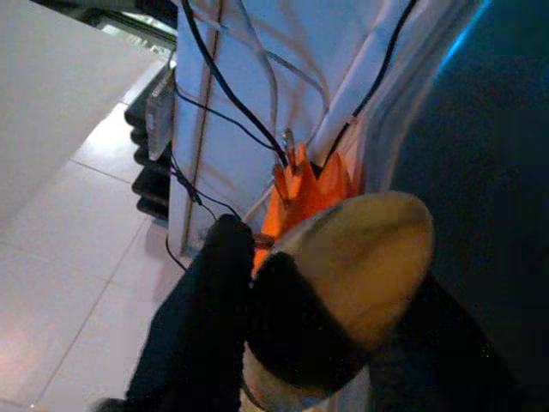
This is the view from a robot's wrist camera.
Between pixel (386, 298) and pixel (288, 132), what's the distance? (in meters) Round it. Reply in plain English.
Approximately 0.25m.
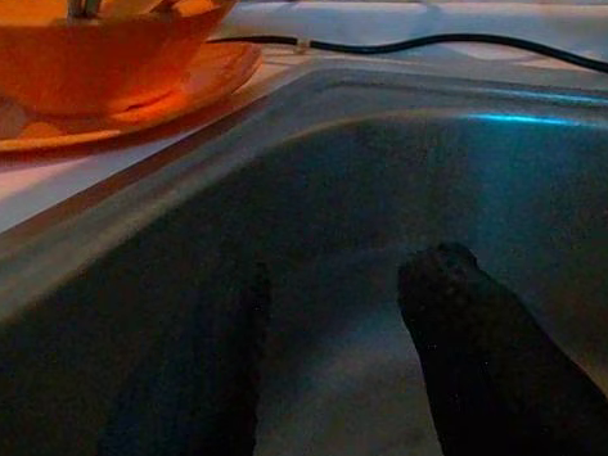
Between pixel (295, 27) and pixel (203, 202), what's the distance? (in meters) Round it. Reply in plain English.
Approximately 0.24m.
